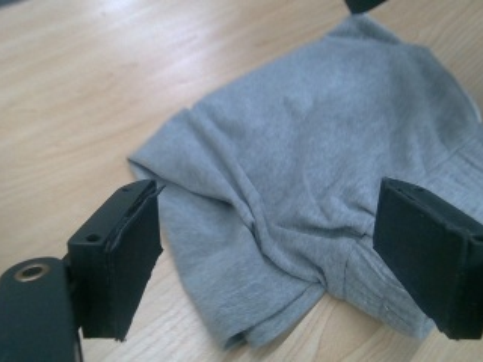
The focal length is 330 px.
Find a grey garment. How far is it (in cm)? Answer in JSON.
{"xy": [335, 187], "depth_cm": 18.8}
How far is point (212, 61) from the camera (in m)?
0.315
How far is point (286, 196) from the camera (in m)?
0.202
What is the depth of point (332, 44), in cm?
27.9
